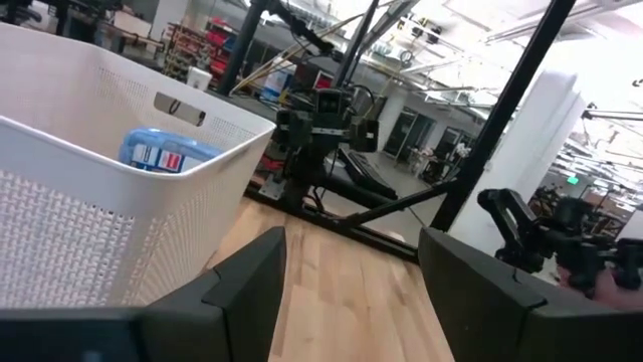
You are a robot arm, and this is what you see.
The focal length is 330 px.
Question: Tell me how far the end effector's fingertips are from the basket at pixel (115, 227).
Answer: approximately 13.0 centimeters

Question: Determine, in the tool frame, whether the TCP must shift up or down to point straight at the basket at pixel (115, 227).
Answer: down

